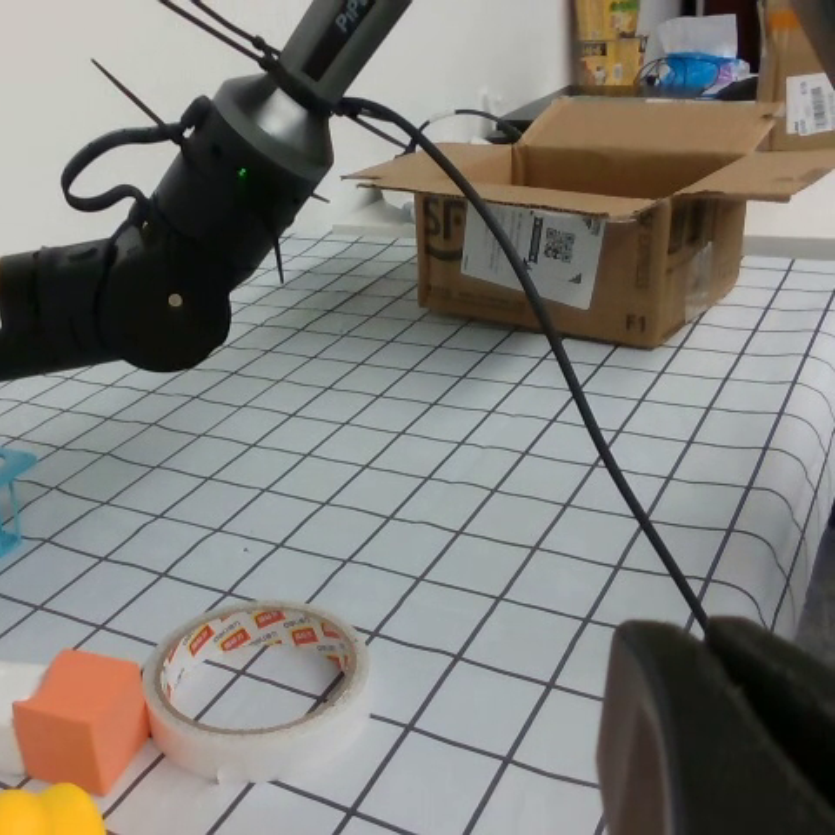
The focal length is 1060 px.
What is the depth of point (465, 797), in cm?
37.3
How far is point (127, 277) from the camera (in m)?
0.47
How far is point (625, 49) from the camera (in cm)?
216.9
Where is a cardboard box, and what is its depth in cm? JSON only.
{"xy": [613, 265], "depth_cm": 73.4}
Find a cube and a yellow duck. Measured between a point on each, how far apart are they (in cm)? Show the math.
Cube: at (82, 726), depth: about 37.6 cm
Yellow duck: at (63, 809), depth: about 34.3 cm
Difference in the image plane: about 1.7 cm
Depth difference = 37.6 - 34.3 = 3.3 cm
Straight-line distance = sqrt(difference in the image plane^2 + depth difference^2) = sqrt(1.7^2 + 3.3^2) = 3.7 cm
